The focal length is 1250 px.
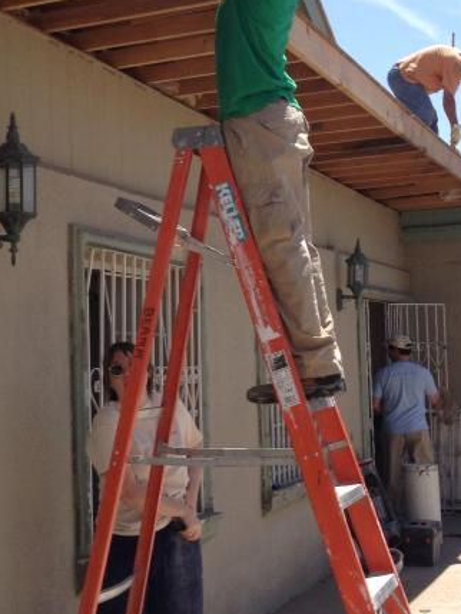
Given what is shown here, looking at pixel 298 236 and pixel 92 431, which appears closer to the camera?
pixel 298 236

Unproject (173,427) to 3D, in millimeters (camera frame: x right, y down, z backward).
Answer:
(-217, 458, -4774)

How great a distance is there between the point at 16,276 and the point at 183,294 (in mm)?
875

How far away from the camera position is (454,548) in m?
10.6

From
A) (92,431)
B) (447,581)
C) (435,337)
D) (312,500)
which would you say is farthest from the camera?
(435,337)

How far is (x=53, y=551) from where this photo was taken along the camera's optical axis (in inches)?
202

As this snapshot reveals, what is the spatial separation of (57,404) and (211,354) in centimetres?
203

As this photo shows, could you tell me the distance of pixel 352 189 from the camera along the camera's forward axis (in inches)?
450

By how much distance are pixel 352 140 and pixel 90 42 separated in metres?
3.63

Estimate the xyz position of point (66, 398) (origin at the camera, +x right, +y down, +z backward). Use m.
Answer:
(-0.70, 0.39, -5.32)

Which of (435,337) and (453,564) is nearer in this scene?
(453,564)

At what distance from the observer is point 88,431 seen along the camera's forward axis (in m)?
5.43

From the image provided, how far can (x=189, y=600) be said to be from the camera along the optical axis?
4890 millimetres

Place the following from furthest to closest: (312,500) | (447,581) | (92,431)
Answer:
(447,581), (92,431), (312,500)

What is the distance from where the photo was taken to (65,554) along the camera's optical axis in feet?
17.1

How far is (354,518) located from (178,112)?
366 cm

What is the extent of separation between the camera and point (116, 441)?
13.4ft

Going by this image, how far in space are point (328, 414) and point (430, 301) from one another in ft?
31.9

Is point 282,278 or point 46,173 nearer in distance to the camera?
point 282,278

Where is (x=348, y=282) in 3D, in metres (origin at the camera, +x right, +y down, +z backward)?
(0.98, -0.20, -10.54)

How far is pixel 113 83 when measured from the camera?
620 cm

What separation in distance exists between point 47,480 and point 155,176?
2.14m

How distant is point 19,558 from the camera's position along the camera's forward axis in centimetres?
485
